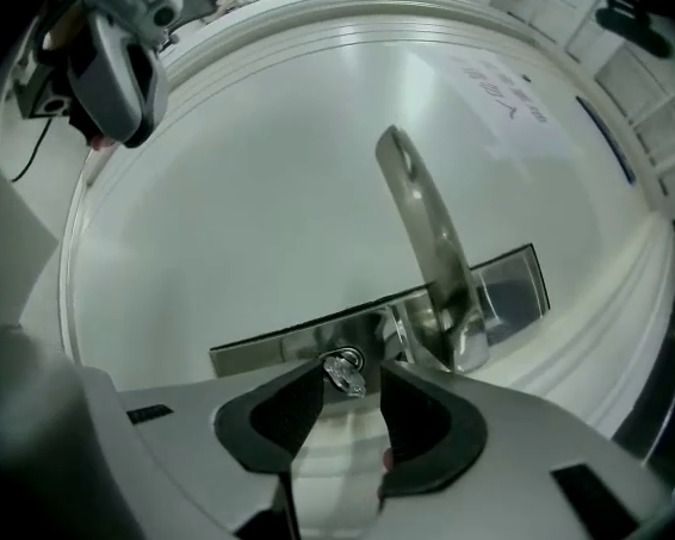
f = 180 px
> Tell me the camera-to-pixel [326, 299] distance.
14.9 cm.
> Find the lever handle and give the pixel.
[431, 236]
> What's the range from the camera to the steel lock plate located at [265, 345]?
14.6 cm.
